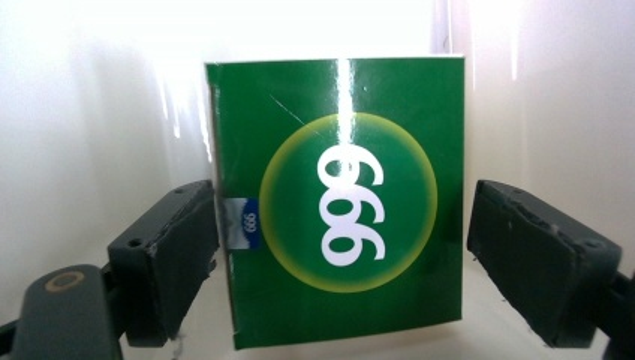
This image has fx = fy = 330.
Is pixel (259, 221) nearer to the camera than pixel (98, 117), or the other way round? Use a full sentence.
Out of pixel (98, 117) and pixel (259, 221), closest to the camera is pixel (259, 221).

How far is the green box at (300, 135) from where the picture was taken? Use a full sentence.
The green box at (300, 135) appears at a camera distance of 9.4 cm.

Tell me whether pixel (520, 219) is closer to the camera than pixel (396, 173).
Yes

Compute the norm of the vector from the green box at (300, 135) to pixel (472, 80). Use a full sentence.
Going straight from the green box at (300, 135) to pixel (472, 80) covers 13.0 cm.

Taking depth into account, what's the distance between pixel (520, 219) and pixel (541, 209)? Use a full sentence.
The real-world distance between pixel (520, 219) and pixel (541, 209) is approximately 0.5 cm.

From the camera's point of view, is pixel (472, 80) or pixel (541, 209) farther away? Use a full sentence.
Given pixel (541, 209) and pixel (472, 80), the farther one from the lens is pixel (472, 80).

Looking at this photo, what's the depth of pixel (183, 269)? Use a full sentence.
The image puts pixel (183, 269) at a depth of 7.8 cm.

